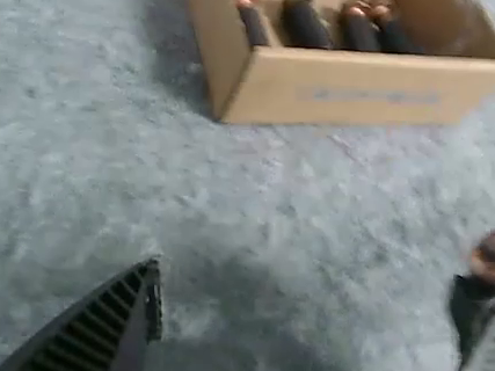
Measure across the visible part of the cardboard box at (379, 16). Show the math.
True size ≈ 16.4 cm
Opposite edges: (191, 16), (487, 16)
Size in pixels = 487 - 191 = 296 px
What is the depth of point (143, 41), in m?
0.285
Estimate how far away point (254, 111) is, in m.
0.265
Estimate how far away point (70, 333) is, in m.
0.101
